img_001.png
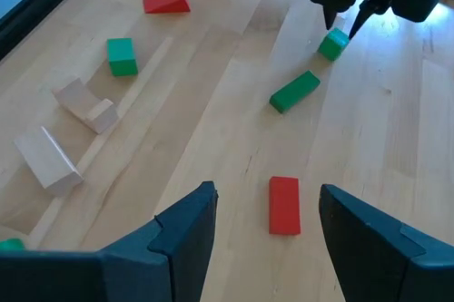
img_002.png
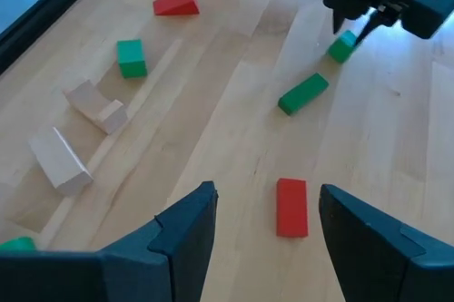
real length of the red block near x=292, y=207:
6 cm.
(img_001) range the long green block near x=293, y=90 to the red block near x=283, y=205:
16 cm.
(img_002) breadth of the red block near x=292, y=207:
3 cm.
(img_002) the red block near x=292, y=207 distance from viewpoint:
32 cm.
